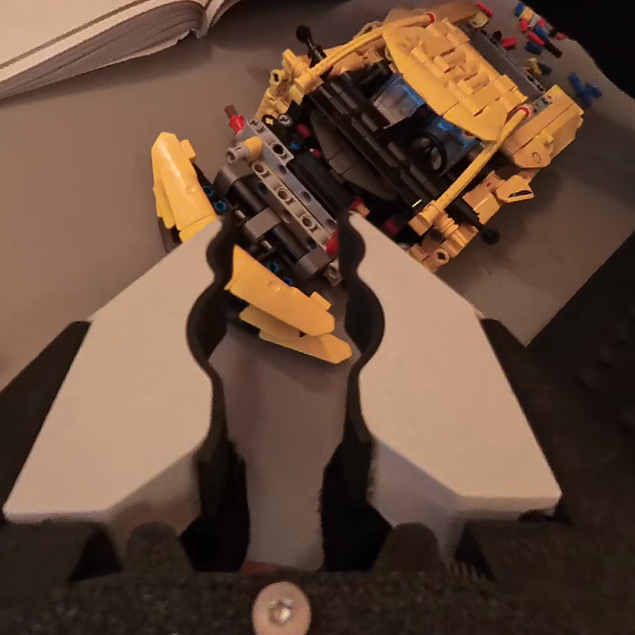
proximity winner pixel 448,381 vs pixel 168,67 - pixel 448,381
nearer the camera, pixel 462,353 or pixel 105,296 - pixel 462,353
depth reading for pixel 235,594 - 5 cm
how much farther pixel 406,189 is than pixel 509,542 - 15 cm
